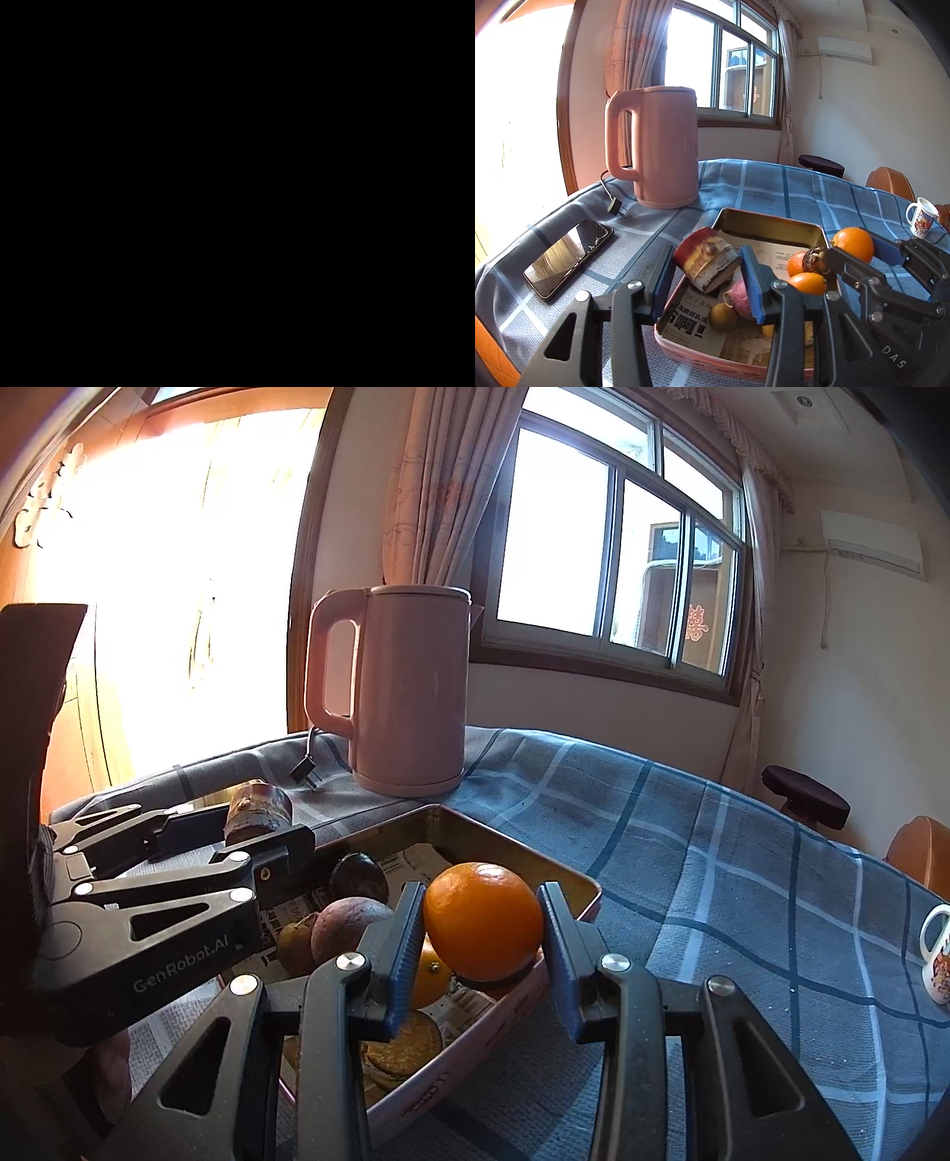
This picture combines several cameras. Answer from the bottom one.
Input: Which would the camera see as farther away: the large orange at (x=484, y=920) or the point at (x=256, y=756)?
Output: the point at (x=256, y=756)
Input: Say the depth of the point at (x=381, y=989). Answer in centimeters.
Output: 6.9cm
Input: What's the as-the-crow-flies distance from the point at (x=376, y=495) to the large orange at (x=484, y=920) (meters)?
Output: 1.156m
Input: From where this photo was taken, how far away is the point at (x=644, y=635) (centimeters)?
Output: 147.6cm
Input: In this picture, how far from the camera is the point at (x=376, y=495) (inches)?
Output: 29.6in
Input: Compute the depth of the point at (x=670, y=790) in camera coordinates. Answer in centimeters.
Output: 36.9cm
